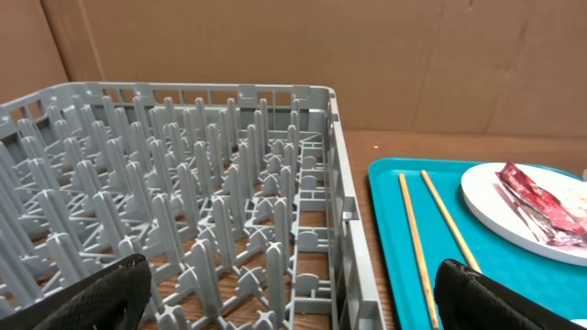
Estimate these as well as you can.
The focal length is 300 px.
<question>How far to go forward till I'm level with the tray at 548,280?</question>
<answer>0.138 meters in the pointing direction.</answer>
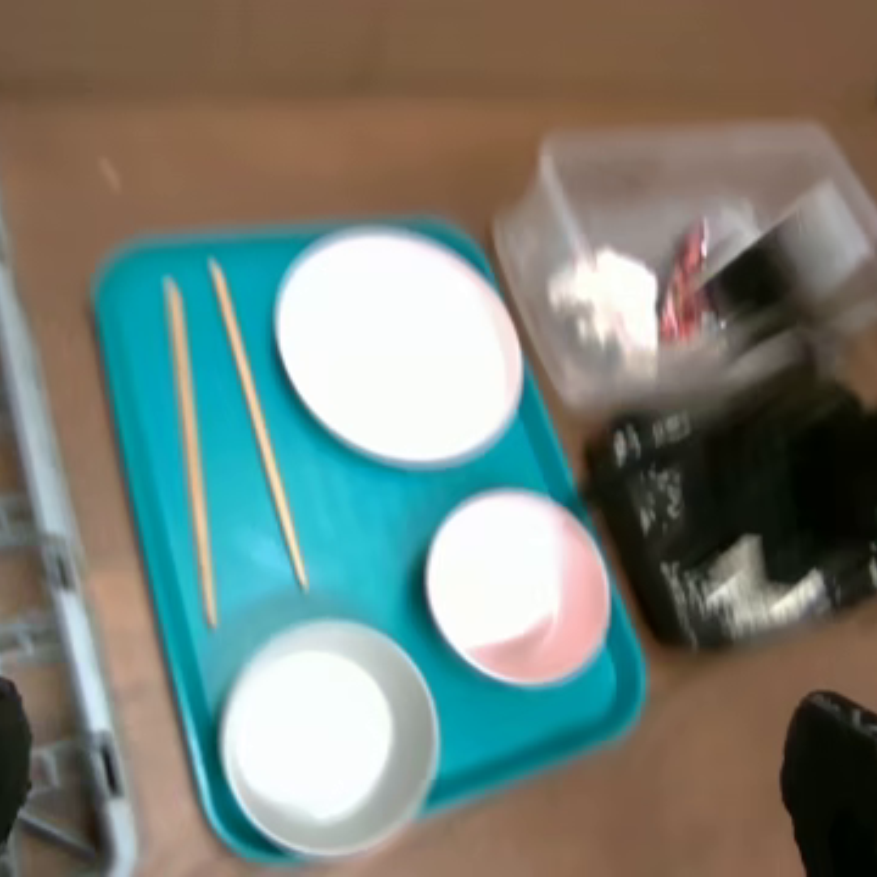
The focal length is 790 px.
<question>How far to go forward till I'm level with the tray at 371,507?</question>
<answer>0.394 meters in the pointing direction.</answer>
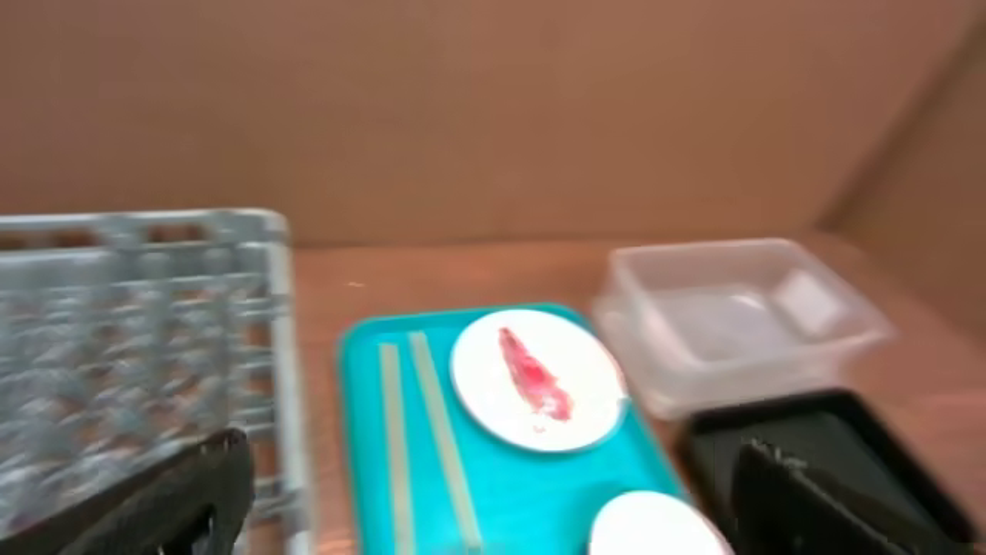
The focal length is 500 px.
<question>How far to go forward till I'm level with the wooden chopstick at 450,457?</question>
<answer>0.285 meters in the pointing direction.</answer>
